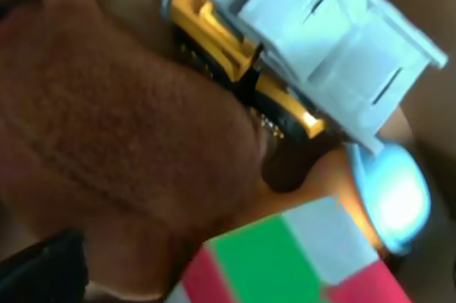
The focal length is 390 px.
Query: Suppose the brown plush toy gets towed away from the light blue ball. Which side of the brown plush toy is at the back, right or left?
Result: Right.
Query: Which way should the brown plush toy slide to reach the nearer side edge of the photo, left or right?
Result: Left.
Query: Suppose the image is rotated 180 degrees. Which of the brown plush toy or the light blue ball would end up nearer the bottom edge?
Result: The brown plush toy.
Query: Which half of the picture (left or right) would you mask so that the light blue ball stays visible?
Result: Left.
